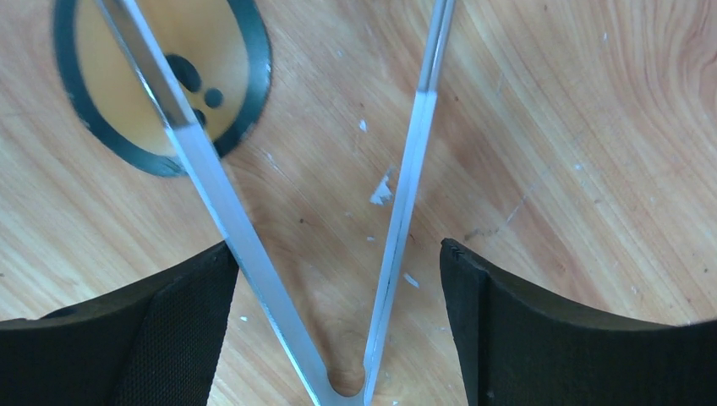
- camera depth of the point at column 122, row 141 (m): 0.15
- nearer of the point at column 374, row 93 and the point at column 341, row 358: point at column 374, row 93
- distance from the point at column 122, row 141 to the point at column 570, row 99 (m): 0.18
- Distance (the point at column 356, row 214, the point at column 374, row 93) (m): 0.05
- distance from camera to the point at column 570, row 99 (m): 0.14
